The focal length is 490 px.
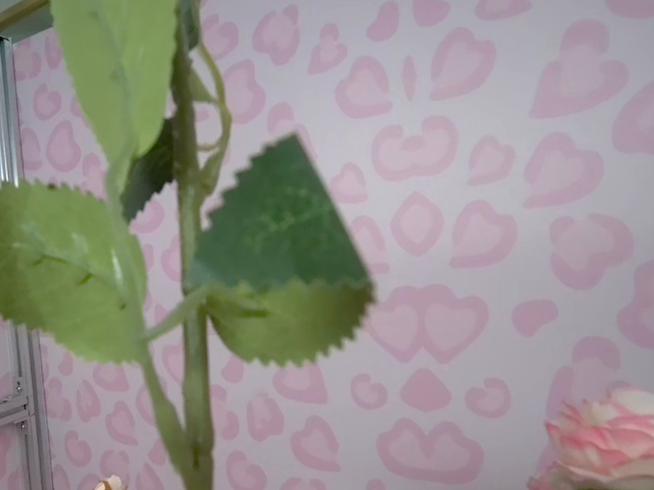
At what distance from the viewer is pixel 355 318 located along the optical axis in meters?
0.071

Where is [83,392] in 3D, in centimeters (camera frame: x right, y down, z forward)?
(-37.7, 21.6, 67.7)

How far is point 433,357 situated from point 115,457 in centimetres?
47.5

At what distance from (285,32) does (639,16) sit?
0.323m

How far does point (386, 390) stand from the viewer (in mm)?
563

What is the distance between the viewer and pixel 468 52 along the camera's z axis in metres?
0.555

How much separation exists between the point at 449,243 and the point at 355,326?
495mm

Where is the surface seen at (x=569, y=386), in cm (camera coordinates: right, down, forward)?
(21.6, 12.8, 51.9)

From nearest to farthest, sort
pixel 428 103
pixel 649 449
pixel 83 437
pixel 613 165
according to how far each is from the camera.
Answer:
pixel 649 449, pixel 613 165, pixel 428 103, pixel 83 437

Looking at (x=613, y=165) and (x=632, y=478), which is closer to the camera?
(x=632, y=478)

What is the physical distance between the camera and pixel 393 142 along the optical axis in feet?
1.874

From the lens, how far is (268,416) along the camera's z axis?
23.59 inches

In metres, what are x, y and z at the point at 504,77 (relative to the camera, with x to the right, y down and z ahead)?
(0.158, -0.146, 0.545)

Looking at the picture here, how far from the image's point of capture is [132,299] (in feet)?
0.223

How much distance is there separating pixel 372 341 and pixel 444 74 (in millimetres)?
268

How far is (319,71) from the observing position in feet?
1.950

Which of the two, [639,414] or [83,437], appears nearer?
[639,414]

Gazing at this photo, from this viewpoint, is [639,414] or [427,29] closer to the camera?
[639,414]

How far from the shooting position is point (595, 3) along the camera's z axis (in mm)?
528

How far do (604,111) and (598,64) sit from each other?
3.9 centimetres

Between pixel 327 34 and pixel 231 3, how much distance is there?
135mm

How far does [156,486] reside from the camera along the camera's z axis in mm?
639

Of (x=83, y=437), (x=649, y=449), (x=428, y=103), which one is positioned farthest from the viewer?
(x=83, y=437)
